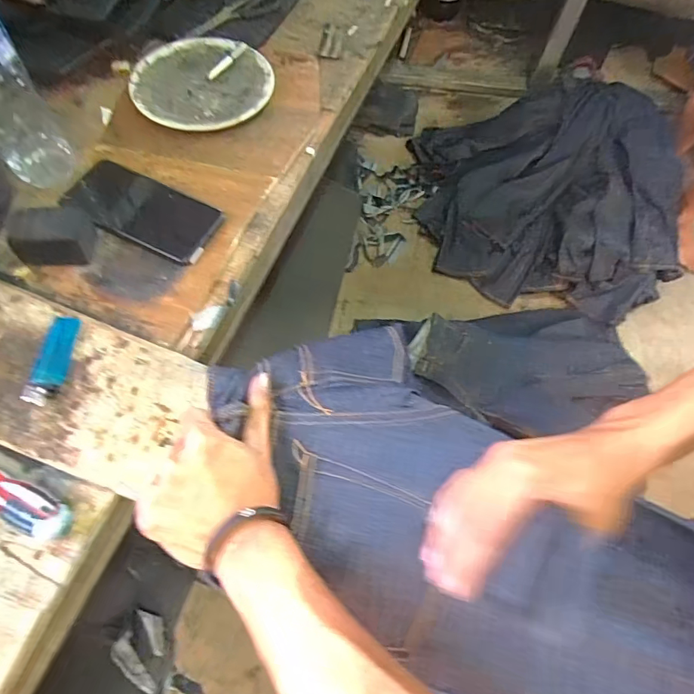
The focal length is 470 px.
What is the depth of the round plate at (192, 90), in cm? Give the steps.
Endpoints: (128, 84), (275, 84)
True span ≈ 18.7 cm
Apparent span = 275 − 128 = 147 px
Distance = focal length × true span ÷ apparent span = 470 × 18.7 ÷ 147 = 59.8 cm
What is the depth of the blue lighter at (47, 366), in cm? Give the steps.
Endpoints: (71, 316), (36, 405)
True span ≈ 8.5 cm
Apparent span = √((71 − 36)² + (405 − 316)²) = 96 px
Distance = focal length × true span ÷ apparent span = 470 × 8.5 ÷ 96 = 41.6 cm
